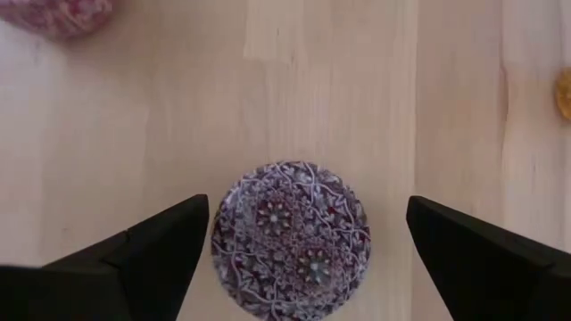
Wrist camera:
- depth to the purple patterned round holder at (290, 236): 4 inches
